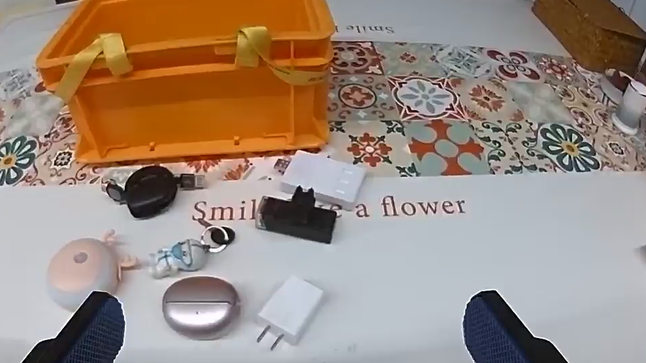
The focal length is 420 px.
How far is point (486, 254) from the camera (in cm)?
36.3
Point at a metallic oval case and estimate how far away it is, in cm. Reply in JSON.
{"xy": [201, 307], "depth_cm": 30.4}
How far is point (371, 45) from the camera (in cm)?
62.4
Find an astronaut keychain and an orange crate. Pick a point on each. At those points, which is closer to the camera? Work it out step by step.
Astronaut keychain: at (186, 255), depth: about 34.2 cm
Orange crate: at (186, 99), depth: about 40.6 cm
Comparison: 34.2 < 40.6
Answer: astronaut keychain
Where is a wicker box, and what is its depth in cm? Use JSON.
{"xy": [578, 14], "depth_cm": 59.2}
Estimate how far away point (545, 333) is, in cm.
30.3
